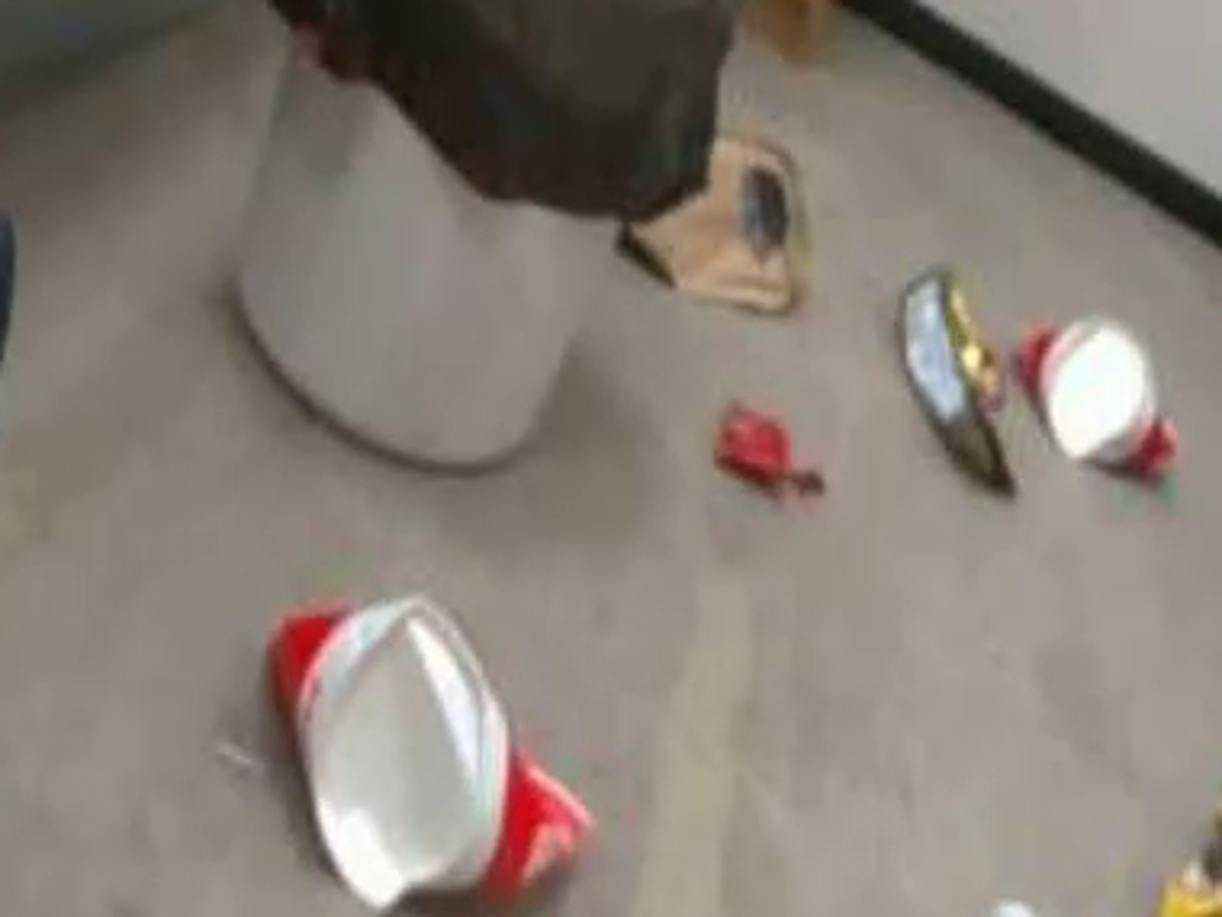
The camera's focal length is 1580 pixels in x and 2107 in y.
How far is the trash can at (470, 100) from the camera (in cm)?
85.7
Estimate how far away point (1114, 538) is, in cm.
125.0
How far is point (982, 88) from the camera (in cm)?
206.1
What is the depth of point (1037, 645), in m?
1.071
